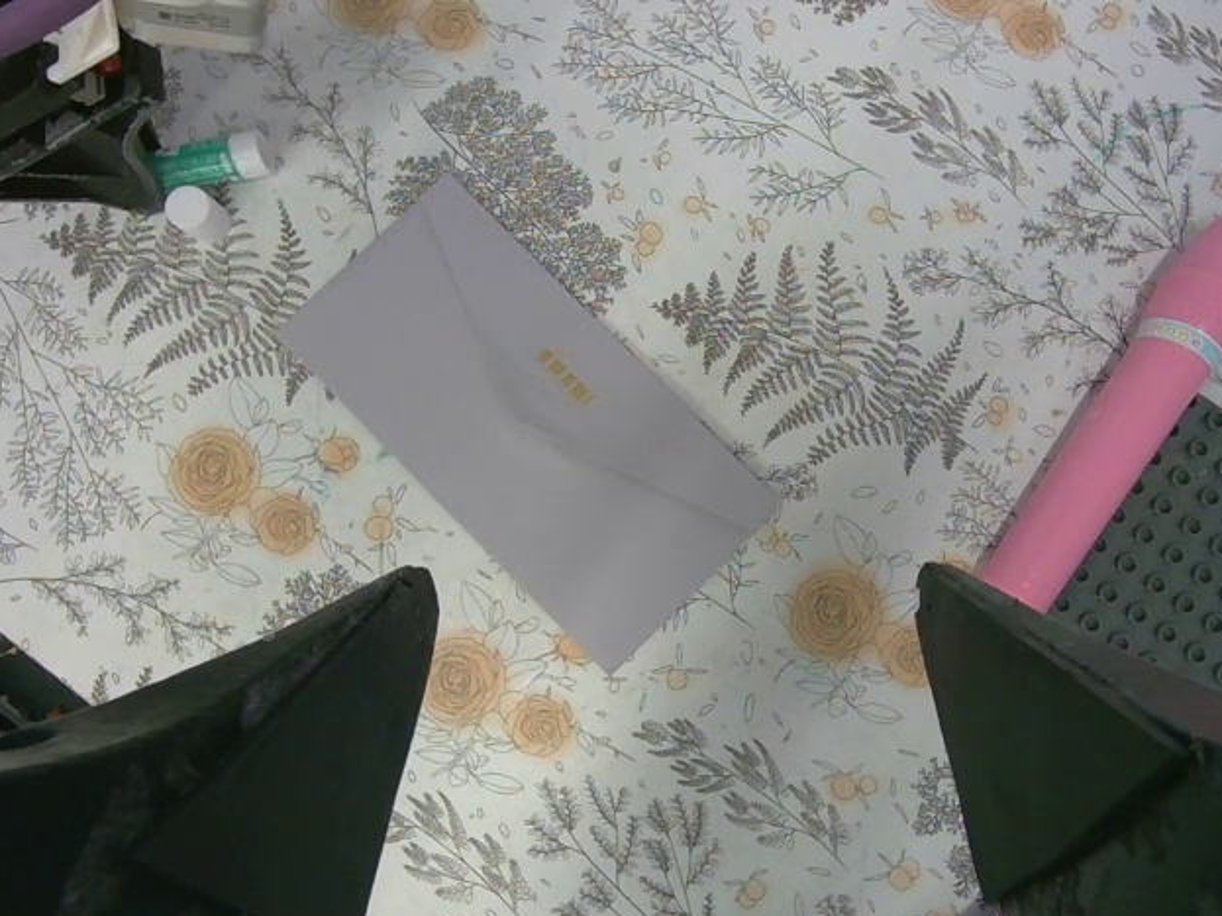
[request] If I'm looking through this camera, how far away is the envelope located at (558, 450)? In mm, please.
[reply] 389 mm from the camera.
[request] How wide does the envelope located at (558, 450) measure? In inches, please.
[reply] Maybe 4.3 in.
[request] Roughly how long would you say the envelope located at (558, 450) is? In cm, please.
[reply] Estimated 21.9 cm.
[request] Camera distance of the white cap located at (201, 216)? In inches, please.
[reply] The depth is 14.7 in.
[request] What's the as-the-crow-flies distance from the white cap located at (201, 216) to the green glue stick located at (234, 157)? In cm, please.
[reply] It comes to 3.1 cm.
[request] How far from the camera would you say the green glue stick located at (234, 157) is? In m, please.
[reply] Roughly 0.378 m.
